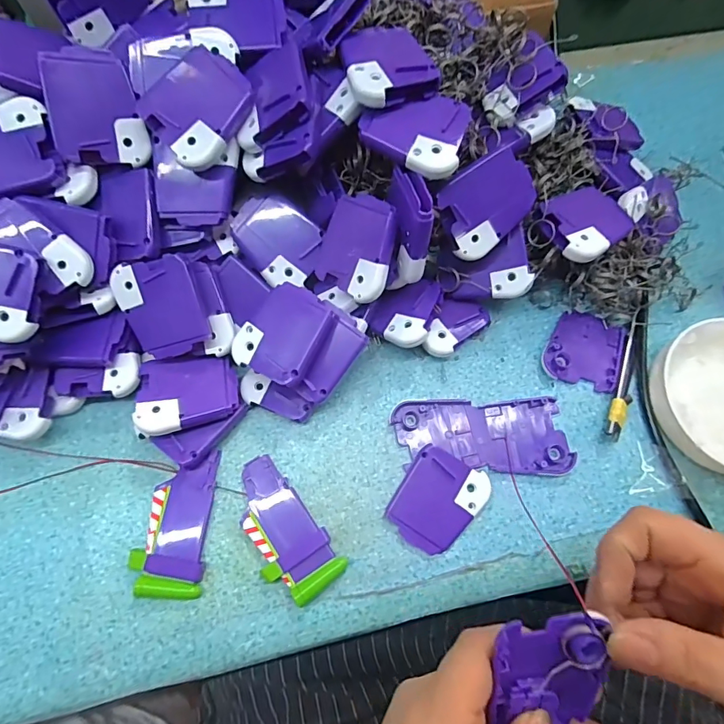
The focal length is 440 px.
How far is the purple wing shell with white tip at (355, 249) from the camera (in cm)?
28.9
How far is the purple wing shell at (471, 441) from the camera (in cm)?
30.7
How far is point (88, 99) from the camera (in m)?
0.261
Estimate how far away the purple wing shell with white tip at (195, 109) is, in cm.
26.3
